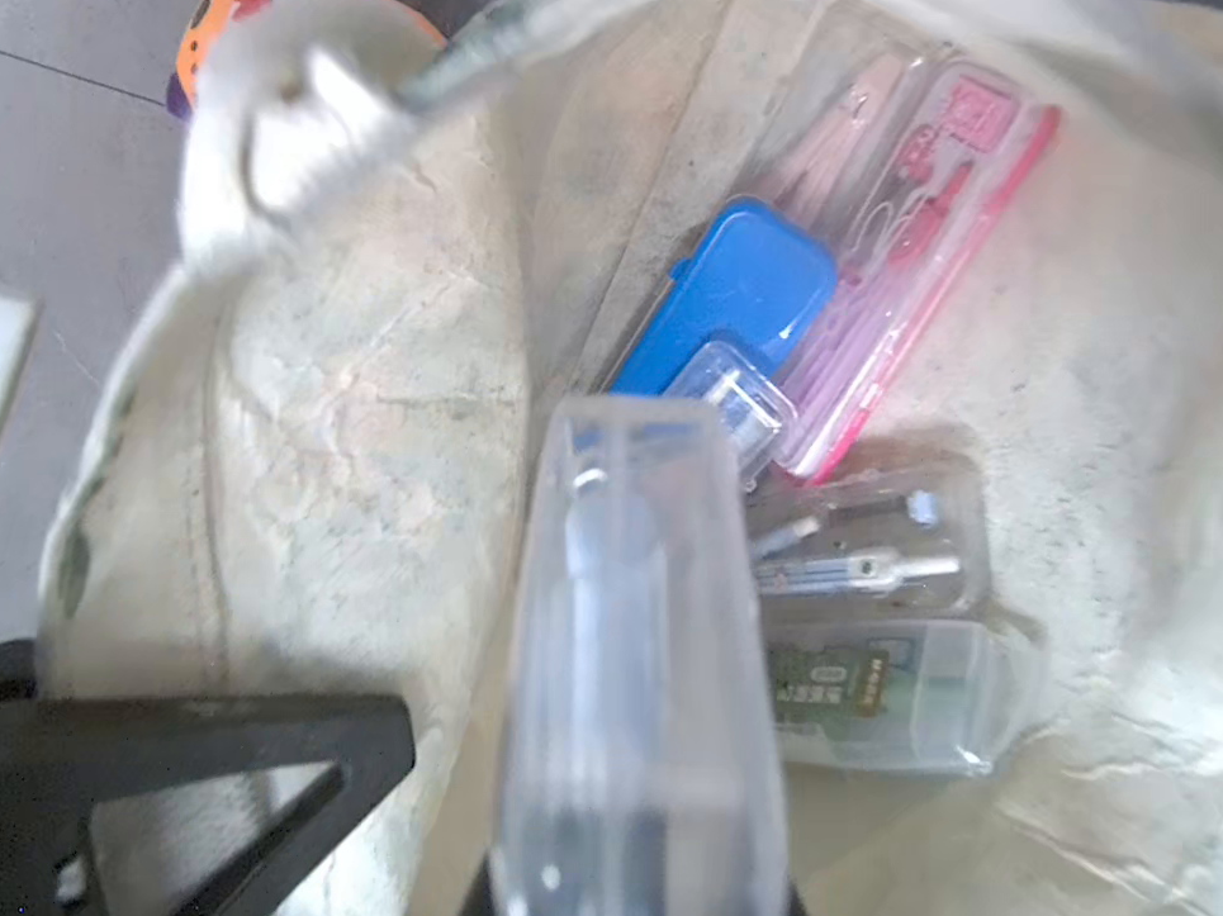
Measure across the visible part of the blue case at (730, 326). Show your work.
Real size ≈ 3.6 cm
Opposite edges: (670, 286), (784, 363)
Apparent size = √((784 − 670)² + (363 − 286)²) = 138 px
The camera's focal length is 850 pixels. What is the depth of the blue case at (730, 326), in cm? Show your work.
Depth = focal length × real size ÷ apparent size = 850 × 3.6 ÷ 138 = 22.2 cm
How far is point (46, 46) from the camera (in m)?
0.560
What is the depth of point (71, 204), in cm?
57.5
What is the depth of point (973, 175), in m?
0.219
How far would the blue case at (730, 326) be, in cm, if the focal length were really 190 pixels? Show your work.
Depth = focal length × real size ÷ apparent size = 190 × 3.6 ÷ 138 = 5.0 cm
